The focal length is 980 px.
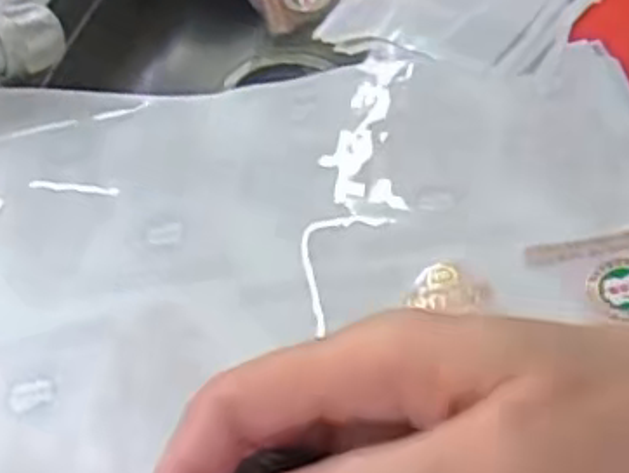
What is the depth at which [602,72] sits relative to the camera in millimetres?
558

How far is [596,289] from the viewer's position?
445mm

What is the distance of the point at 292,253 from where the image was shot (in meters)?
0.478

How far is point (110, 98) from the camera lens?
0.579 metres

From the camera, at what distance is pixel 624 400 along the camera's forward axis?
21.3cm

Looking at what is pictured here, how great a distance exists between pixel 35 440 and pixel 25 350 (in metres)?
0.050

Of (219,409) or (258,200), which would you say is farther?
(258,200)

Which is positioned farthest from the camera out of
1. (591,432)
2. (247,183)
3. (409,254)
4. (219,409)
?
(247,183)

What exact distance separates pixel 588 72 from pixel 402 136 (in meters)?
0.121

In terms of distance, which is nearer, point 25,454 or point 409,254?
point 25,454

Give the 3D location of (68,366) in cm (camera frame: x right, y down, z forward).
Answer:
(-11.1, 5.8, 45.0)

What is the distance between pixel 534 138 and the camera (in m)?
0.522

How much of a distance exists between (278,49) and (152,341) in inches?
14.66

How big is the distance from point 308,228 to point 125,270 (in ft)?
0.300

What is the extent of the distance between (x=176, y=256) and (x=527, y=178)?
181 mm

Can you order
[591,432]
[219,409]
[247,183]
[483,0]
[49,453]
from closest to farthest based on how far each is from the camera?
[591,432] < [219,409] < [49,453] < [247,183] < [483,0]

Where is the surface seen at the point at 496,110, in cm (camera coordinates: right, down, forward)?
(10.1, -7.0, 54.4)

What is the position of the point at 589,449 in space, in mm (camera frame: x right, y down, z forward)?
(58, 45, 206)

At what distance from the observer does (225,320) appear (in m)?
0.457

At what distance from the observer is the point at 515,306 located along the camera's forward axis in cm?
44.4

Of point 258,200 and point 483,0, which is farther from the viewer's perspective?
point 483,0

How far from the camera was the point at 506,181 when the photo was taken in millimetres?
497

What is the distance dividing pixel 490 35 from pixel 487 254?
17.8 centimetres
